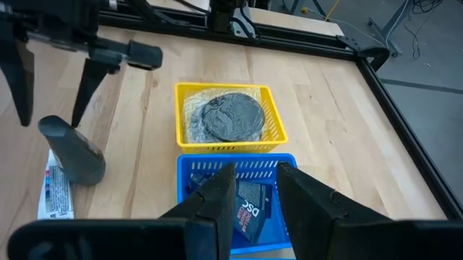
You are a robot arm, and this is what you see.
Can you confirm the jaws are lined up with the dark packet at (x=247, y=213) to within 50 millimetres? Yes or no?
no

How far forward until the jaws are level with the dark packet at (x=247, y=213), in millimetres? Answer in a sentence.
That'd be 127 millimetres.

